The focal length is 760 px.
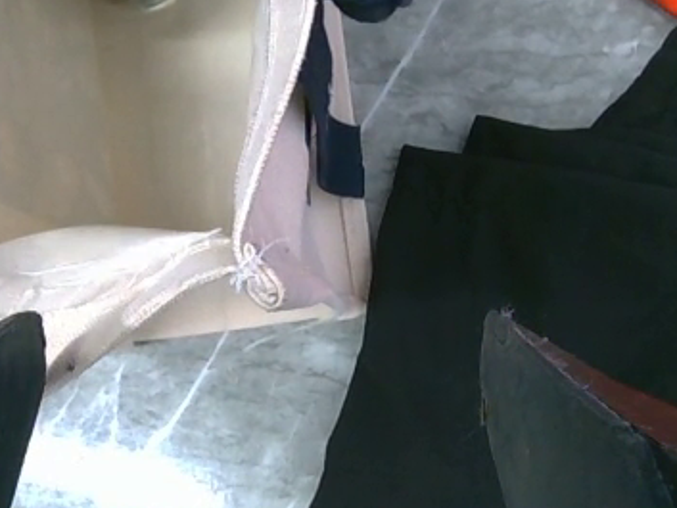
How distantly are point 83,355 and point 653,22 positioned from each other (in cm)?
34.8

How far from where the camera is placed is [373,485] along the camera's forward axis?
0.350m

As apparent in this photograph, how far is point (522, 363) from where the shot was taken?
12.2 centimetres

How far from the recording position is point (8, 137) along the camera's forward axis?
0.910 feet

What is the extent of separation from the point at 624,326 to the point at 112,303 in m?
0.256

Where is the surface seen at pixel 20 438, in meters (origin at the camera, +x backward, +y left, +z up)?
(-0.135, 0.058, -0.034)

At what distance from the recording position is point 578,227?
347 mm

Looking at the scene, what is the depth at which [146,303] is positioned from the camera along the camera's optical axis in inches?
6.61

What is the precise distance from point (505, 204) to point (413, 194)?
0.045 metres

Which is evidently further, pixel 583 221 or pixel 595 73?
pixel 595 73

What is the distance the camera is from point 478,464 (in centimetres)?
34.8

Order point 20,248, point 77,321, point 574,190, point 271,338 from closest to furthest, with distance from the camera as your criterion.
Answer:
1. point 77,321
2. point 20,248
3. point 574,190
4. point 271,338

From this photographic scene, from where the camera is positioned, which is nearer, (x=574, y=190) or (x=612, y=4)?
(x=574, y=190)

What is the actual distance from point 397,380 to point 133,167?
0.576 ft

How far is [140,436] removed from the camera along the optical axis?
379mm

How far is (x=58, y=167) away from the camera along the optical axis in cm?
32.6

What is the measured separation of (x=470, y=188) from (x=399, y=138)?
0.166 ft

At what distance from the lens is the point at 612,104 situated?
35.6 centimetres

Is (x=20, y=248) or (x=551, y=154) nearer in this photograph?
(x=20, y=248)

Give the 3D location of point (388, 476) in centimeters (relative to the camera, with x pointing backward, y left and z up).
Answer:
(-35.0, -2.2, -10.2)

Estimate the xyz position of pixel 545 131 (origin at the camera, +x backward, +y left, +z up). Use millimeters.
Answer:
(-362, -97, 58)

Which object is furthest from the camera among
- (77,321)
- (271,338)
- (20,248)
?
(271,338)

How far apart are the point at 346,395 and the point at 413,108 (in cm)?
15.0
